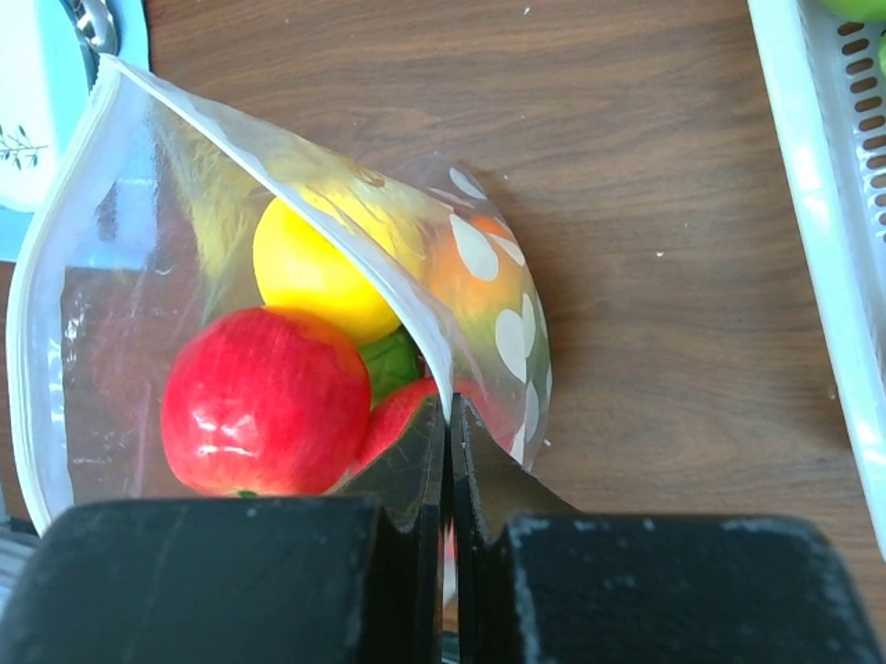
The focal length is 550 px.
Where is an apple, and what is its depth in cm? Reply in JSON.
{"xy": [269, 393], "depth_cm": 18.5}
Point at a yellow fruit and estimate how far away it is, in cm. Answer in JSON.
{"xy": [302, 273], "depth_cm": 21.6}
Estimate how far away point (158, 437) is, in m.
0.196
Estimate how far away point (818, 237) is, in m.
0.195
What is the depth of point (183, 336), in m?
0.204
